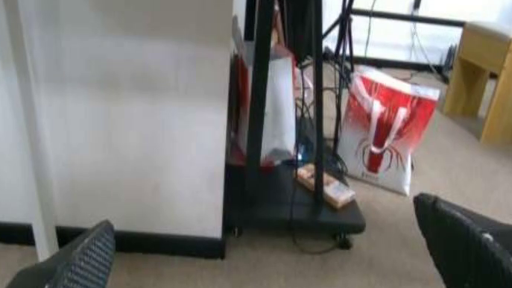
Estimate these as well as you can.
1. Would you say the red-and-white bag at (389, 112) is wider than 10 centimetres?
yes
